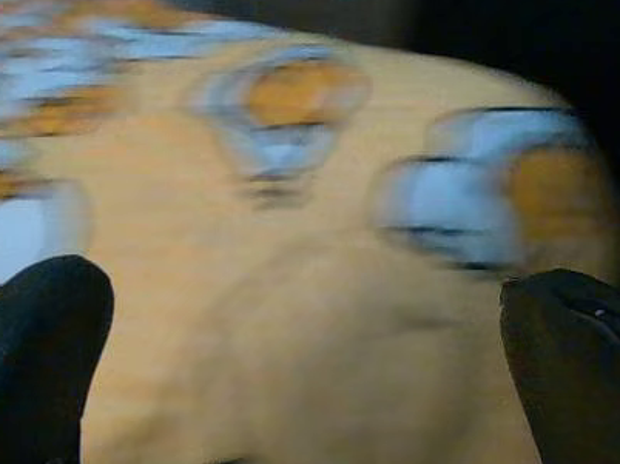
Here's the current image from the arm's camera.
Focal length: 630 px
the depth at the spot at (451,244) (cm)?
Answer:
Looks like 44.8 centimetres.
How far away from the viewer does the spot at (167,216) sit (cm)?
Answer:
I'd say 43.0 centimetres.
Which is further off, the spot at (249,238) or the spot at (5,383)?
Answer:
That would be the spot at (249,238).
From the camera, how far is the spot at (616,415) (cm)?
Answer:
Close to 7.5 centimetres.
